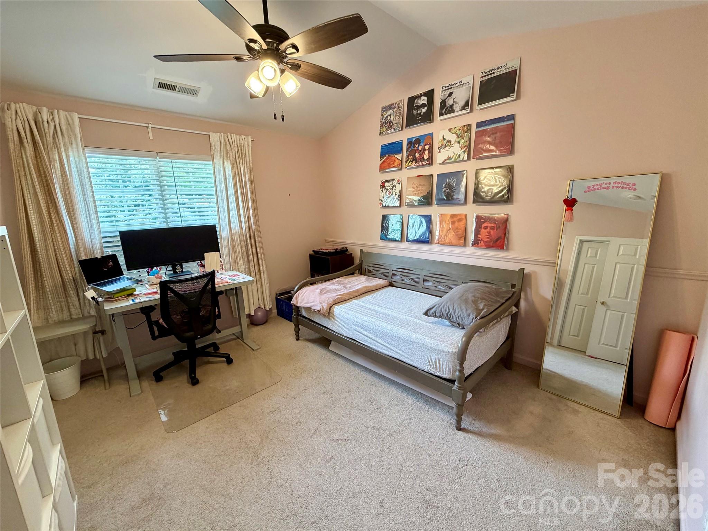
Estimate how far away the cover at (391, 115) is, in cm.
322.7
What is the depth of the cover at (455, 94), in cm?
267.7
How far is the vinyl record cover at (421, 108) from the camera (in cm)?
295.9
